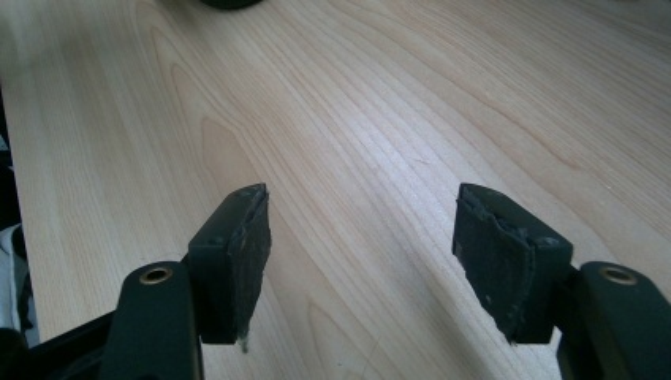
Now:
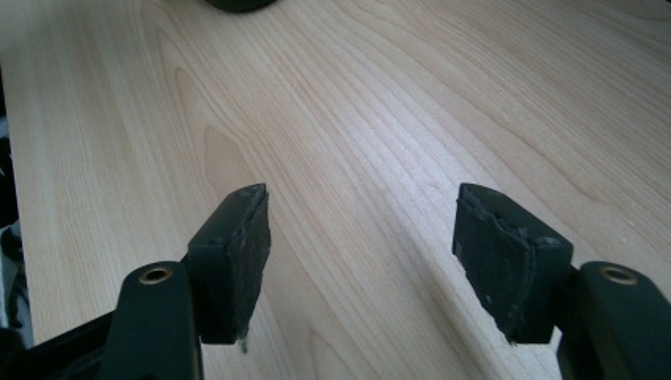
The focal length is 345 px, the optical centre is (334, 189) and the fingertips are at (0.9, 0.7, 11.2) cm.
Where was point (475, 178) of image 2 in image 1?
[461, 153]
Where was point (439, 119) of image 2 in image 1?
[425, 100]
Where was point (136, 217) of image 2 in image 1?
[136, 205]
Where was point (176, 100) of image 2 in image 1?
[172, 94]
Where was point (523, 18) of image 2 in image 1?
[502, 4]
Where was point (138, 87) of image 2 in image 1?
[135, 83]
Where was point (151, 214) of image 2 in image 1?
[150, 202]
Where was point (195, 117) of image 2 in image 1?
[191, 109]
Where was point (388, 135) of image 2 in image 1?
[378, 117]
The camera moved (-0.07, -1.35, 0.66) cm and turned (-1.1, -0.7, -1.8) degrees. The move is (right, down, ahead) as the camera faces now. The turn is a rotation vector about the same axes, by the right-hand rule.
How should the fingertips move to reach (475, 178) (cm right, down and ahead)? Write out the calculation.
In image 1: (461, 153)
Lens distortion: small
Corrected for the turn = (461, 153) rotated by (1.1, 0.7, 1.8) degrees = (467, 150)
Shift in y = 150 - 178 = -28 px
Pixels from centre = 150 - 189 = -39 px
Depth = (focal length · move down - pixels from centre · move ahead) / shift = (345 · (-1.35) - (-39) · 0.66) / (-28) = (-465.75 - (-25.74)) / (-28) = -440.01 / (-28) = 15.7 cm
Right of the camera = (x - centre x) · depth / focal length = (475 - 334) · 15.7 / 345 = 6.4 cm
Down from the camera = (y - centre y) · depth / focal length = (178 - 189) · 15.7 / 345 = -0.5 cm
Offset = (right, down, depth) - fingertips = (6.4, -0.5, 15.7) - (0.9, 0.7, 11.2) = (5.5, -1.2, 4.5) cm
Would closing now pinch that exact spot? no
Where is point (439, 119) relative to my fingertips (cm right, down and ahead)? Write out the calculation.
In image 1: (425, 100)
Lens distortion: small
Corrected for the turn = (425, 100) rotated by (1.1, 0.7, 1.8) degrees = (433, 96)
Shift in y = 96 - 119 = -23 px
Pixels from centre = 96 - 189 = -93 px
Depth = (focal length · move down - pixels from centre · move ahead) / shift = (345 · (-1.35) - (-93) · 0.66) / (-23) = (-465.75 - (-61.38)) / (-23) = -404.37 / (-23) = 17.6 cm
Right of the camera = (x - centre x) · depth / focal length = (439 - 334) · 17.6 / 345 = 5.4 cm
Down from the camera = (y - centre y) · depth / focal length = (119 - 189) · 17.6 / 345 = -3.6 cm
Offset = (right, down, depth) - fingertips = (5.4, -3.6, 17.6) - (0.9, 0.7, 11.2) = (4.5, -4.3, 6.4) cm
Would closing now pinch that exact spot? no
